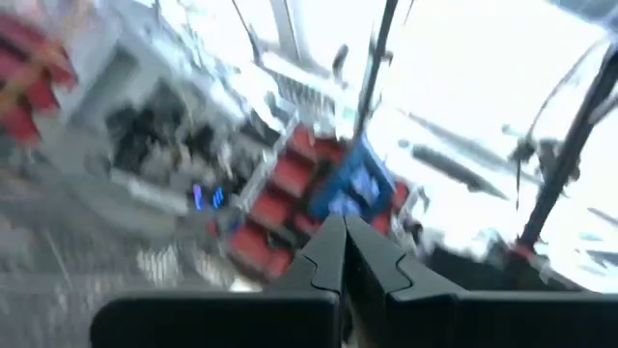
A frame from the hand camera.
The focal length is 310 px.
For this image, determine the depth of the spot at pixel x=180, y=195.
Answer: 380.1 centimetres
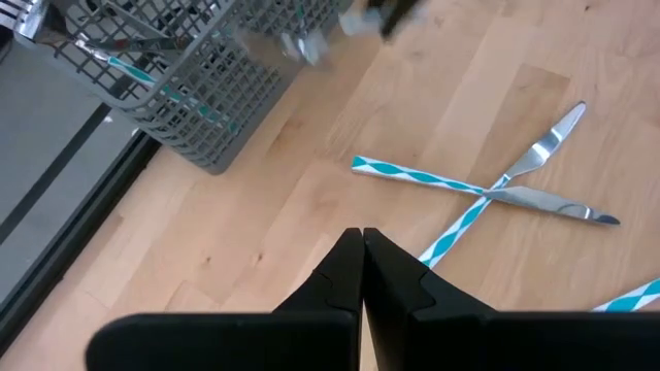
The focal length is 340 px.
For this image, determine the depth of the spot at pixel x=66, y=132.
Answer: 144.4 centimetres
